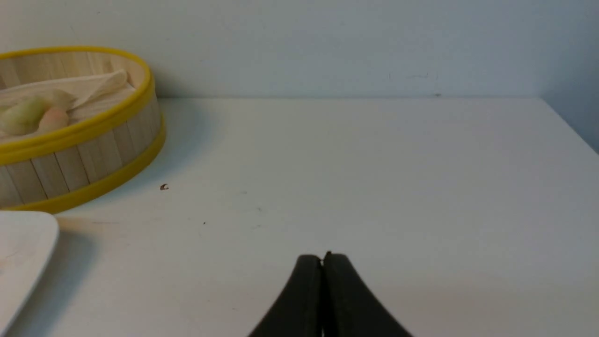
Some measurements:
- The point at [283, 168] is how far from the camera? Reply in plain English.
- Approximately 43.1 centimetres.
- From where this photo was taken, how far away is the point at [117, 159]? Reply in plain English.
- The depth is 40.0 centimetres.
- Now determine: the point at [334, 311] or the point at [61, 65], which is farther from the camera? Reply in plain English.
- The point at [61, 65] is the more distant one.
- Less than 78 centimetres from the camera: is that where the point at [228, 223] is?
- yes
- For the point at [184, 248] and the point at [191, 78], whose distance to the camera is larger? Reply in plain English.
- The point at [191, 78] is more distant.
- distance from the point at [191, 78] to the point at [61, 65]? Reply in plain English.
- They're about 15.8 centimetres apart.
